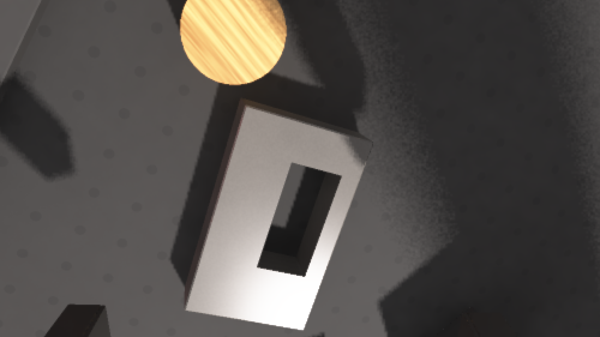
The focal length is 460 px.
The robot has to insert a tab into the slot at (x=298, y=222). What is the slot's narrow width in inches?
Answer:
0.7
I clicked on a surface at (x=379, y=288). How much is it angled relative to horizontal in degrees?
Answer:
0
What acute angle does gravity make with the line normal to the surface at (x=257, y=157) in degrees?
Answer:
0
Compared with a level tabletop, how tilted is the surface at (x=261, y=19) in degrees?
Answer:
0
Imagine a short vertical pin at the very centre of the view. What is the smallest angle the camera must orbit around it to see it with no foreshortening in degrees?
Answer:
69
